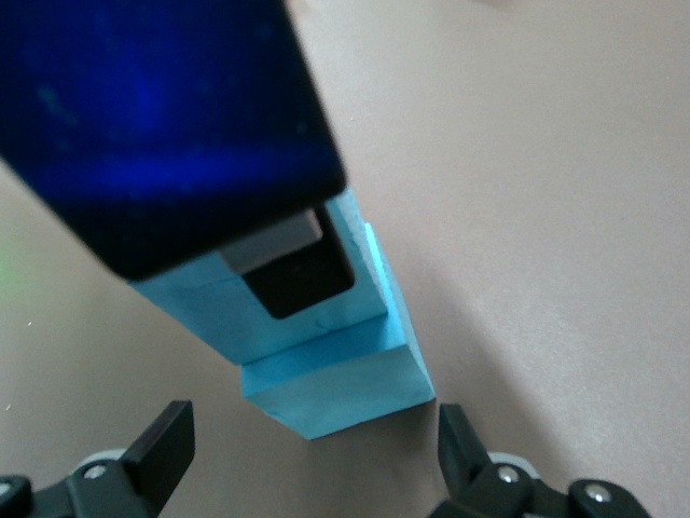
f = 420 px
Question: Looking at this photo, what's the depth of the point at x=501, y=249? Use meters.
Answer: Approximately 0.220 meters

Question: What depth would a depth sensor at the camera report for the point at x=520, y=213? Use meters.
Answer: Approximately 0.229 meters

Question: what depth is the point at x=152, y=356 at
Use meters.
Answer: Approximately 0.256 meters

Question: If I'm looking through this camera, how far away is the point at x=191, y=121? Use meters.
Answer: Approximately 0.069 meters

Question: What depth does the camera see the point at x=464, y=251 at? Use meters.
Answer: Approximately 0.227 meters

